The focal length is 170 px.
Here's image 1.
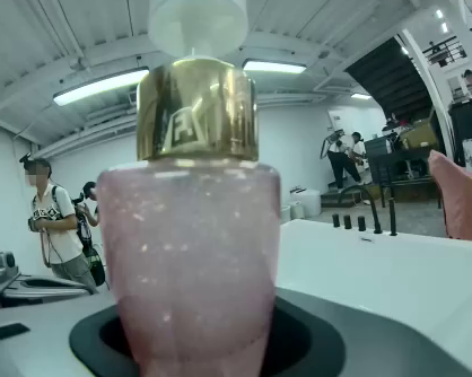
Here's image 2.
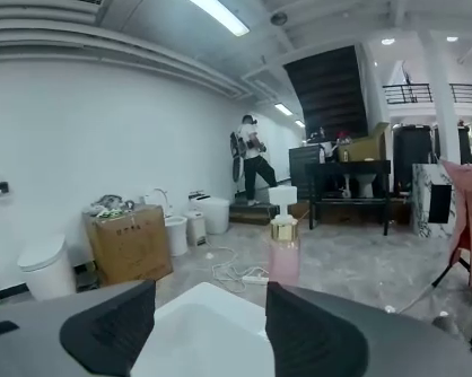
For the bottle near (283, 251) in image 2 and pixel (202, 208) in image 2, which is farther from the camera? pixel (202, 208) in image 2
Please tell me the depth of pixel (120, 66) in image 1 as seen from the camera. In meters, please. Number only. 1.7
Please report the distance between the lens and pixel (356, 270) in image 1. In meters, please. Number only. 0.6
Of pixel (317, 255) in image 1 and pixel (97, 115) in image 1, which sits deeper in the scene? pixel (97, 115) in image 1
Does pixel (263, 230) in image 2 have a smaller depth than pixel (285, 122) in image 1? yes
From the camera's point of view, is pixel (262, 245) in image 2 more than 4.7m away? no
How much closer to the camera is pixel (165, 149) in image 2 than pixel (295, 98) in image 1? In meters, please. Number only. 1.5
